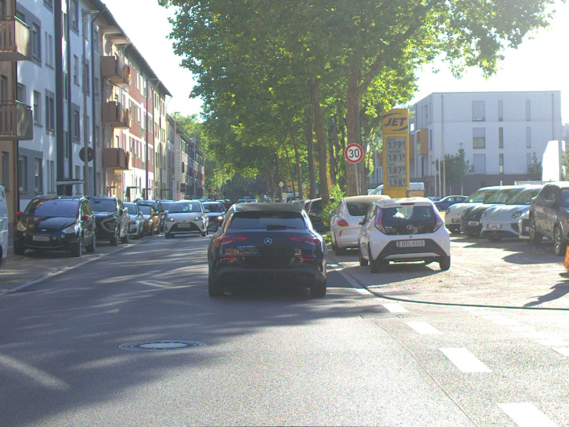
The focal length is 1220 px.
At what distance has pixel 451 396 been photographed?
29.7ft

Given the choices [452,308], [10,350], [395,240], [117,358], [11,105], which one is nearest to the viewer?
[117,358]

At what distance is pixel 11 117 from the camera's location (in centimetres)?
4045

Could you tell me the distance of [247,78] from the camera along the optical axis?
172 ft

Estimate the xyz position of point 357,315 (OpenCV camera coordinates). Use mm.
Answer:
(925, 1293, 15537)

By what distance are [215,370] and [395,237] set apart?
14228mm

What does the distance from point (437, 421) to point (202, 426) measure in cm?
156

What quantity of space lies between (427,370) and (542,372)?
3.11 ft

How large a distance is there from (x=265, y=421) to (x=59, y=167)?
155ft

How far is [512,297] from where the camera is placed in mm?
17941

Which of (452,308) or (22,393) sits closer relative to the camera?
(22,393)

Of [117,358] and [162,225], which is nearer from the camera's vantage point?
[117,358]

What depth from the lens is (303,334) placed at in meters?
13.2

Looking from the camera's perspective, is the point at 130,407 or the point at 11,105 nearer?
the point at 130,407

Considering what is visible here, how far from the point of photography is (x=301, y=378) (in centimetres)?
995

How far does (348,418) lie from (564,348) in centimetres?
403

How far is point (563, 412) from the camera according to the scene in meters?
8.43

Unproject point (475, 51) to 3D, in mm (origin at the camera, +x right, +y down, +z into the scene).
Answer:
(6268, -5292, 40029)

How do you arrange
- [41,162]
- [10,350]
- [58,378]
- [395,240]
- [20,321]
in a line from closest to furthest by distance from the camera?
[58,378] → [10,350] → [20,321] → [395,240] → [41,162]

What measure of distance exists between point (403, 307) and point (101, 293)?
18.0 feet

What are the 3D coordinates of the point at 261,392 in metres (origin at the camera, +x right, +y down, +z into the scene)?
(-0.18, 1.33, 9.16)

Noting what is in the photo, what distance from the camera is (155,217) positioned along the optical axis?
2087 inches

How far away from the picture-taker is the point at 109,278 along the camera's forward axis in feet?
78.9
